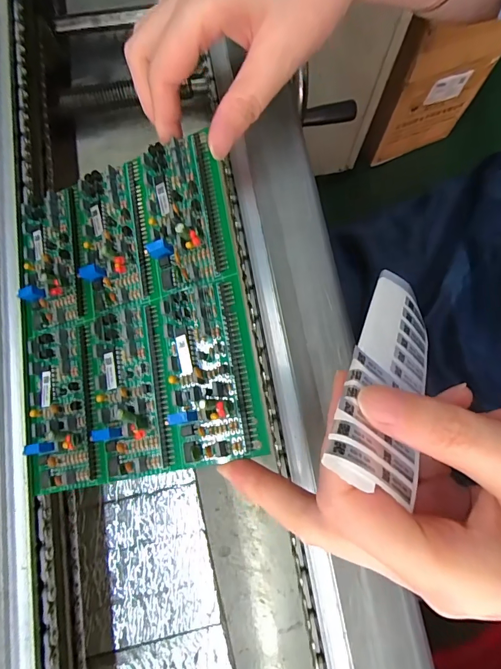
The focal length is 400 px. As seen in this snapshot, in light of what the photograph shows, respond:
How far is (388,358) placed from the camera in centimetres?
14.8

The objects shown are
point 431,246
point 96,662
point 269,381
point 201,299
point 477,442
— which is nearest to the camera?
point 477,442

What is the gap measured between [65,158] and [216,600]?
0.392 metres

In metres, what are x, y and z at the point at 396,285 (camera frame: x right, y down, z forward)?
(0.061, -0.020, 0.168)

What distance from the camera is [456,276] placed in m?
0.366

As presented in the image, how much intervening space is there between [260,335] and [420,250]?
0.707ft

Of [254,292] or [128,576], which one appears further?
[128,576]

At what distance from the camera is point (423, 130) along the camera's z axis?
1.056 m

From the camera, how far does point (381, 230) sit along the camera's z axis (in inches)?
15.52

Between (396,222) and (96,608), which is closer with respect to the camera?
(96,608)

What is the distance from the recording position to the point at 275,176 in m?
0.242

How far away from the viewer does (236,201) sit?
256 millimetres

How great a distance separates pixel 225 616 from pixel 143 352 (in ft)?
0.675

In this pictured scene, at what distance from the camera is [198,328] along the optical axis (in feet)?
0.627

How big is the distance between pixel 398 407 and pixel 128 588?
254 millimetres

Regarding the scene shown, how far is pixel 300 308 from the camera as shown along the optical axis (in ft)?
0.729

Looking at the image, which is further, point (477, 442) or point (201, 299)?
point (201, 299)

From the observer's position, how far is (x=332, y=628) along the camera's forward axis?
0.184 meters

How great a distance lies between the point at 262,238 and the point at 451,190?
0.275 meters

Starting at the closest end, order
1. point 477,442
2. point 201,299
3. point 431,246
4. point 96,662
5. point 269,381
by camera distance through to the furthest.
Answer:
point 477,442
point 201,299
point 269,381
point 96,662
point 431,246

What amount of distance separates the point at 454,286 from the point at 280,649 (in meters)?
0.323

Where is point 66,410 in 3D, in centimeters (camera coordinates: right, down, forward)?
(-9.4, 3.9, 20.6)

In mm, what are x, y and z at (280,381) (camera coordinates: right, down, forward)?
(17, 26, 220)
